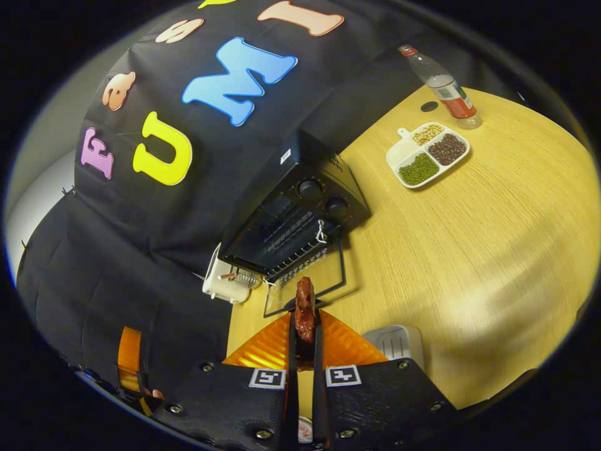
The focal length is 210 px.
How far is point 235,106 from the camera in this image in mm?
511

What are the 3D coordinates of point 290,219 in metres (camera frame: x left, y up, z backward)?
(0.028, 0.018, -0.539)

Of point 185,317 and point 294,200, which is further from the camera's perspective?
point 185,317

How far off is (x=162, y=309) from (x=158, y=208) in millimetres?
834

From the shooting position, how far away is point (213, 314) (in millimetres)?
1135

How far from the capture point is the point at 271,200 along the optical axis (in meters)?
0.335

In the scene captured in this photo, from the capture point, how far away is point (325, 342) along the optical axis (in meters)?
0.090

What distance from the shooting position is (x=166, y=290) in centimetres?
98.8

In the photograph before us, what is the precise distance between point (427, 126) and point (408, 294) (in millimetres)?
378

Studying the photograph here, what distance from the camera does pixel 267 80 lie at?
0.446 meters

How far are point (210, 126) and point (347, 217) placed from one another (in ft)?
1.889

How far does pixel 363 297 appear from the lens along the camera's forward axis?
29.0 cm

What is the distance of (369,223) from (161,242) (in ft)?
3.330

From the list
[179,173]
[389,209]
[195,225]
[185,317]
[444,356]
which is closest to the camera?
[444,356]

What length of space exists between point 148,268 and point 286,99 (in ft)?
3.902

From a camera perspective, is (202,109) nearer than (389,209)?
No

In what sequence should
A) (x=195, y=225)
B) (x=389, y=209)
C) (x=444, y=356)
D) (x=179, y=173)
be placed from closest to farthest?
1. (x=444, y=356)
2. (x=389, y=209)
3. (x=179, y=173)
4. (x=195, y=225)

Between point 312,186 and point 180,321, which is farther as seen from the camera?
point 180,321

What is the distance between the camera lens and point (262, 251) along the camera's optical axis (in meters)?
0.529

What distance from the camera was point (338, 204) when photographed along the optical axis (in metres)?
0.339

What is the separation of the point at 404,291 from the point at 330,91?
598 mm

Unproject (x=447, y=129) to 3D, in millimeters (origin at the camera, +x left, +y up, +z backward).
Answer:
(-279, 210, -260)

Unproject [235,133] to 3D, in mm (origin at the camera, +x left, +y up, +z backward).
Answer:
(218, 351, -585)
